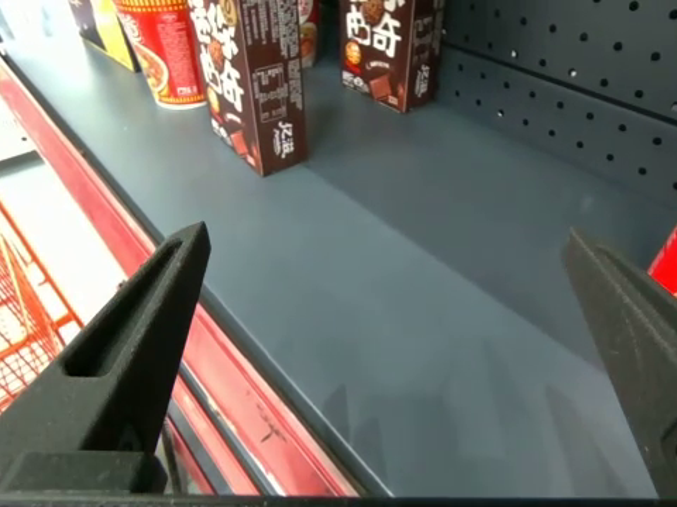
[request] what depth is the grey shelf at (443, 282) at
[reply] 30.5 centimetres
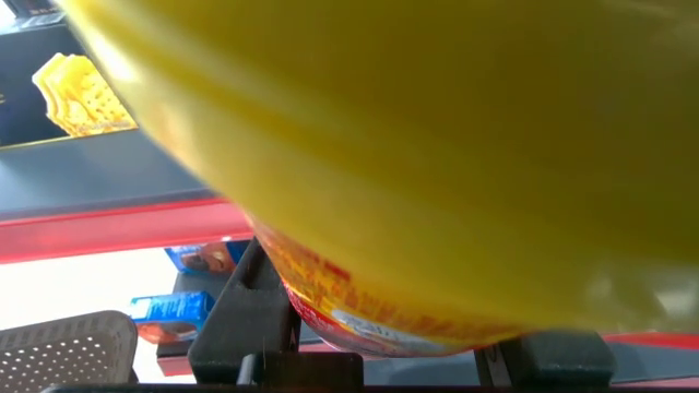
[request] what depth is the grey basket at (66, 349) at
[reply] 25.4 centimetres
